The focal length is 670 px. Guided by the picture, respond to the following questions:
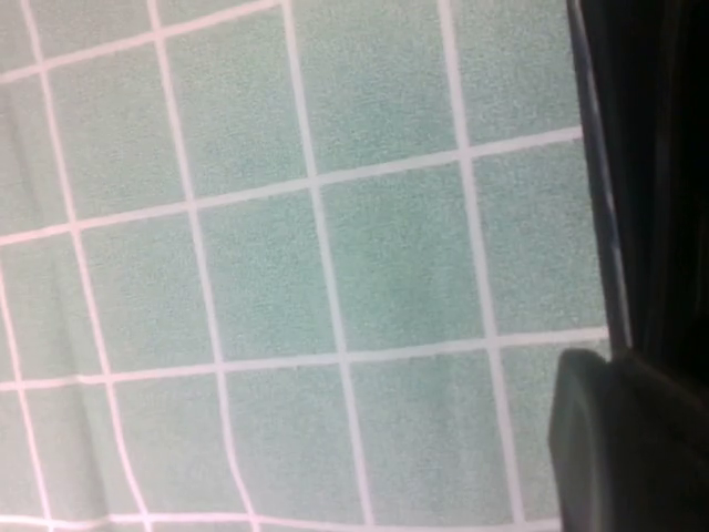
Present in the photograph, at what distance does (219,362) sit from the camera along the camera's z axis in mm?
205

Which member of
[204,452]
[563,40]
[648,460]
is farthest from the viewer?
[204,452]

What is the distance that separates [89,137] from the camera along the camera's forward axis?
0.21m

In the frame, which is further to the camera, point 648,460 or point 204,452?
point 204,452

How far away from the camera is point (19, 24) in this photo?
21.6 centimetres

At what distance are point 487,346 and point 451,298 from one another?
1.6 centimetres

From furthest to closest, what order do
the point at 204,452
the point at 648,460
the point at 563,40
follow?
1. the point at 204,452
2. the point at 563,40
3. the point at 648,460

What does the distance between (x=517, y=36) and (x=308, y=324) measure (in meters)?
0.10

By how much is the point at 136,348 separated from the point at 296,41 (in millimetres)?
106

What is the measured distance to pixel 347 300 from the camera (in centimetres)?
19.0

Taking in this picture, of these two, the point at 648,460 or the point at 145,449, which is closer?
the point at 648,460

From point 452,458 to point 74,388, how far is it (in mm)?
125

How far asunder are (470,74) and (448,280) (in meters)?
0.05

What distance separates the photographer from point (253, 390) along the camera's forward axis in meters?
0.20

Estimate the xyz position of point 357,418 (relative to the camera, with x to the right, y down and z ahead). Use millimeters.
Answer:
(2, 40, 194)

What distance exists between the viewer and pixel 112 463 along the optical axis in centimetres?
22.2

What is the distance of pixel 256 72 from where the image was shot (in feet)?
0.62

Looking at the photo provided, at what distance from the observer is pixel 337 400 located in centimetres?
19.5

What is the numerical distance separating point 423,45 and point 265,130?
5.0 centimetres

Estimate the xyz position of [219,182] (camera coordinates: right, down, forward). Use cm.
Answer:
(-3.9, -2.9, 19.8)

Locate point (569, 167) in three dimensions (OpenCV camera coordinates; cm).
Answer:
(5.4, -2.8, 16.6)

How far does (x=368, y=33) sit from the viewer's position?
17.9cm

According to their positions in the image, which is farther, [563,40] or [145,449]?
[145,449]
